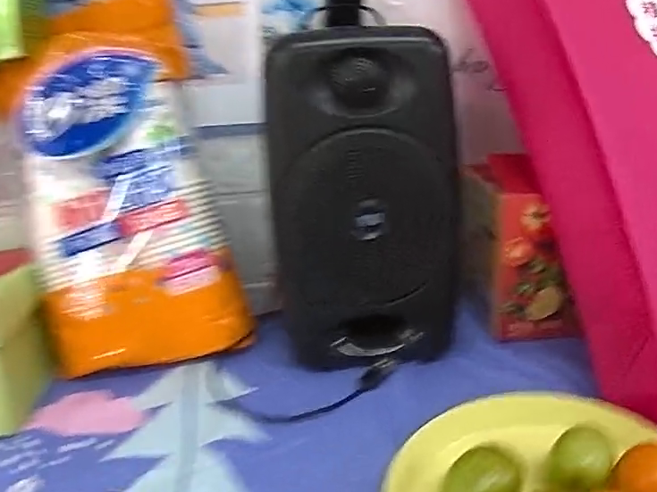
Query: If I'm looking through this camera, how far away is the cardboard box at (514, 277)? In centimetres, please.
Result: 47.2 centimetres
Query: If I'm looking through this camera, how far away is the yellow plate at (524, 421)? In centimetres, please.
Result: 40.3 centimetres
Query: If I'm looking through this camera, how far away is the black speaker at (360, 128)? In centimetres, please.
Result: 40.4 centimetres
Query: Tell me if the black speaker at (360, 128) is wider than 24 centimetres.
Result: no
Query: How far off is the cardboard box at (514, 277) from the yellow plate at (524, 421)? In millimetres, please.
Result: 119 millimetres
